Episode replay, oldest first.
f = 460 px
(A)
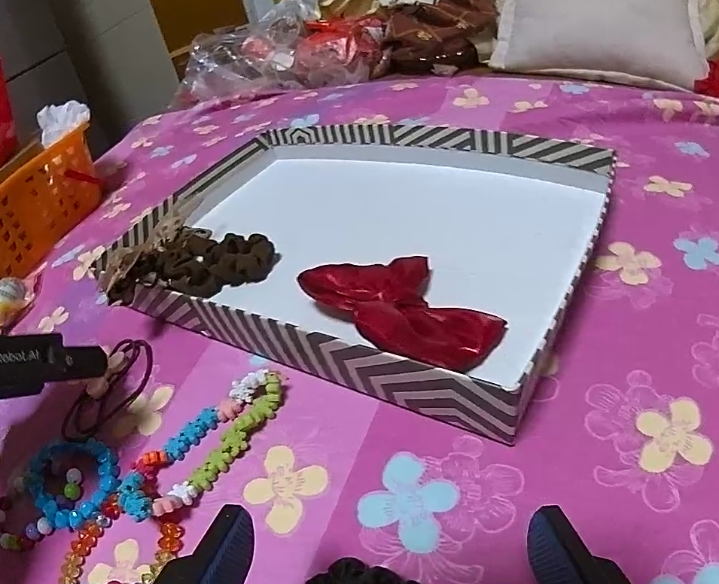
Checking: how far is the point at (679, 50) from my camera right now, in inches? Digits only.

23.8

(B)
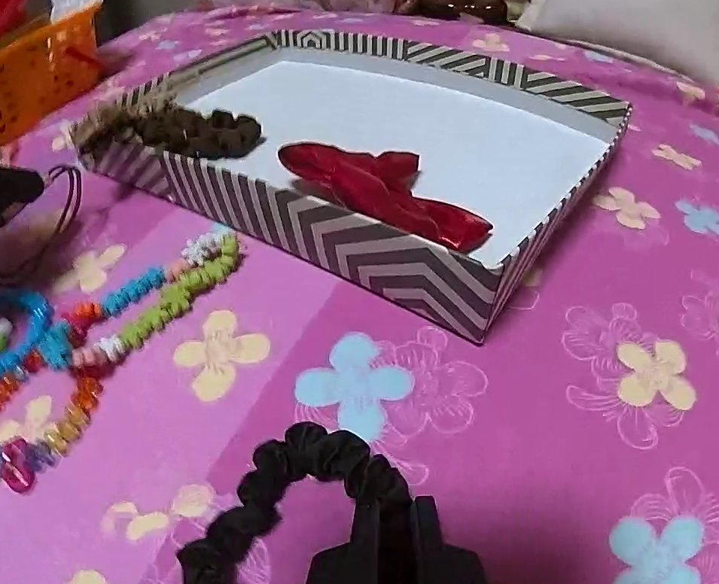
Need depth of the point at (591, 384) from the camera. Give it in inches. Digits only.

5.8

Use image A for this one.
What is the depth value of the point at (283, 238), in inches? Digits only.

13.2

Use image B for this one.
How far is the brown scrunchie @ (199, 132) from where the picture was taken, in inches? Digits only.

11.0

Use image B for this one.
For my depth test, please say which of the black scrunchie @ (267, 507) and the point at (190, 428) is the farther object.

point at (190, 428)

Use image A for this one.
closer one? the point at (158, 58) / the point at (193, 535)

point at (193, 535)

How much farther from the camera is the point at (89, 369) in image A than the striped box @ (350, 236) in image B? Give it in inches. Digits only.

2.5

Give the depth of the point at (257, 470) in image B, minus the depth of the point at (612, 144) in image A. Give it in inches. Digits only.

-9.8

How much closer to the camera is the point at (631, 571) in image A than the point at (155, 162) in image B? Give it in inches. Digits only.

4.2

